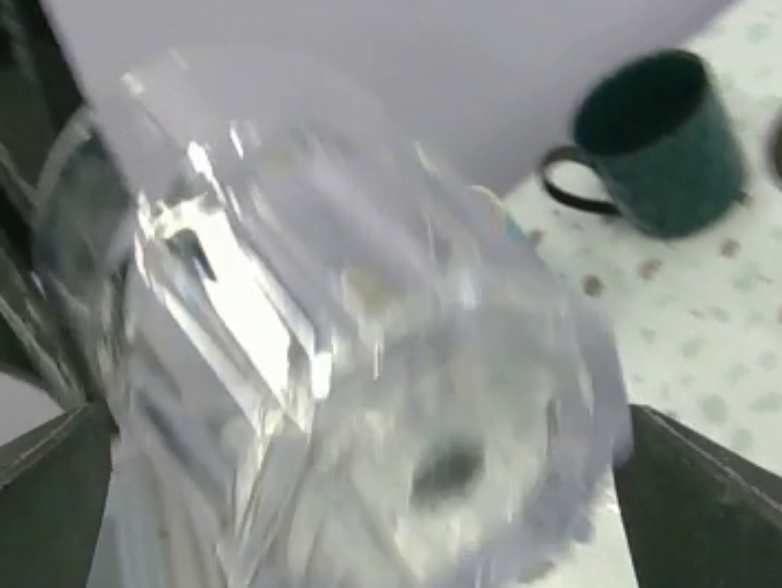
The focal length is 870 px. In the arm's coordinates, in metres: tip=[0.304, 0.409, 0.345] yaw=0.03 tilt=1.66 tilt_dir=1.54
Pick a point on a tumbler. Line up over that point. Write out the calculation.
Tumbler: pixel (350, 354)
Where the gripper would land: (358, 427)
Error right in the image ≈ 0.020 m
Error up in the image ≈ -0.017 m, ignoring height (the point only appears above the landing spot because of the viewpoint)
Image right, in the arm's axes = (cos(yaw), sin(yaw)) = (cos(0.03), sin(0.03)) = (1.000, 0.030)
Image up, in the arm's axes = (-sin(yaw), cos(yaw)) = (-0.030, 1.000)
Move = error right × image right + error up × image up = 0.020 × (1.000, 0.030) + (-0.017) × (-0.030, 1.000) = (0.021, -0.016) m
Target = tip + move = (0.304, 0.409) + (0.021, -0.016) = (0.325, 0.393) m
Distance to move = √(0.021² + (-0.016)²) = 0.026 m
Lined up to begin with (within 0.02 m)? 0.026 ≥ 0.02, so no
